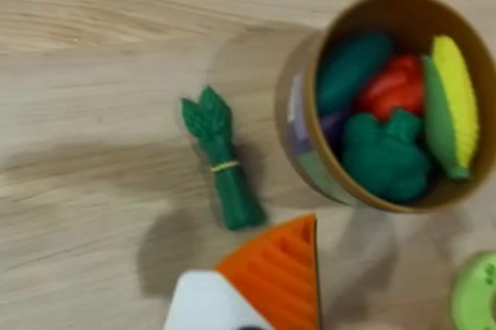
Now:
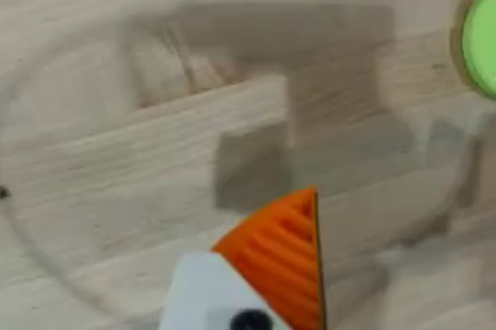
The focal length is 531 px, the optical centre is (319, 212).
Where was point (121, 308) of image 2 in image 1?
out of view
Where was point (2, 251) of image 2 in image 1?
out of view
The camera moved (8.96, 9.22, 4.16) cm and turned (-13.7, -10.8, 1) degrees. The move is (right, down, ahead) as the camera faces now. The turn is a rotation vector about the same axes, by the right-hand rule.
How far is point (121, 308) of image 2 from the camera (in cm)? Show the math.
Same point in image 1: out of view, so can't triangulate
Depth ≈ 37.2 cm
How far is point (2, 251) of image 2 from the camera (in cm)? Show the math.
Same point in image 1: out of view, so can't triangulate
Depth ≈ 35.6 cm
